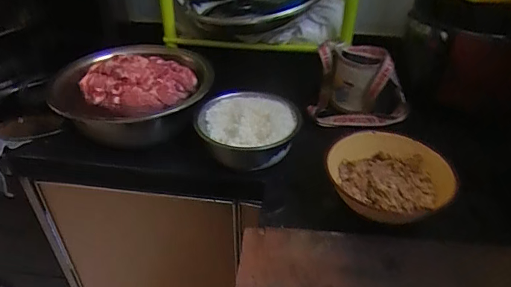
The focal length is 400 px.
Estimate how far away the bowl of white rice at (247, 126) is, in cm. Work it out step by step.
Endpoints: (193, 125), (301, 125)
Actual size ≈ 19.3 cm
Size in the image = 301 − 193 = 108 px
Depth = focal length × actual size / size in the image = 400 × 19.3 / 108 = 71.5 cm
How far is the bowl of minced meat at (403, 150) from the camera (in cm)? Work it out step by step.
Endpoints: (326, 154), (454, 197)
Actual size ≈ 20.5 cm
Size in the image = √((454 − 326)² + (197 − 154)²) = 135 px
Depth = focal length × actual size / size in the image = 400 × 20.5 / 135 = 60.7 cm
